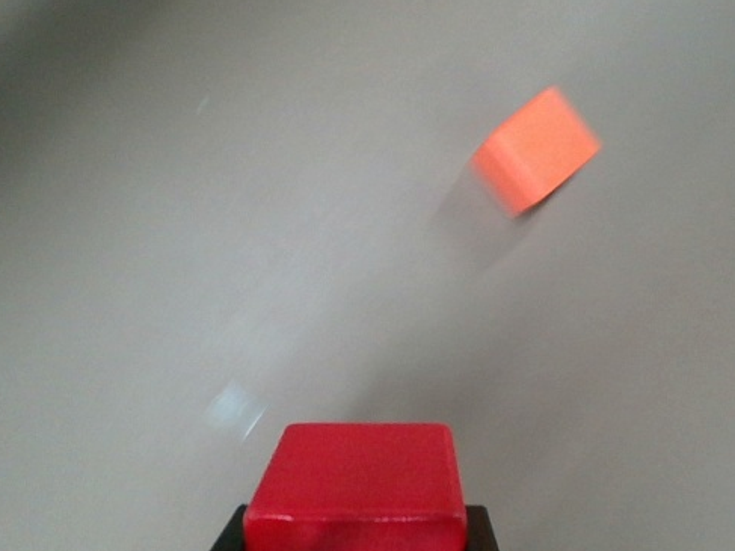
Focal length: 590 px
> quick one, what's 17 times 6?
102
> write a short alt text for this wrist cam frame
A red block held at the bottom of the frame, with a blurry orange block on a grey surface beyond it.
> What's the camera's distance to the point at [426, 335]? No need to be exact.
The camera is 38 cm from the point at [426, 335].
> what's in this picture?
A grey surface with a blurred orange block at upper right, and a red block between dark gripper fingers at the bottom edge.
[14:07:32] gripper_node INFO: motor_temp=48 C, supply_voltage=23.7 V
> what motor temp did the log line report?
48 C
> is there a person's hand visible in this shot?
No, there's no hand in view.
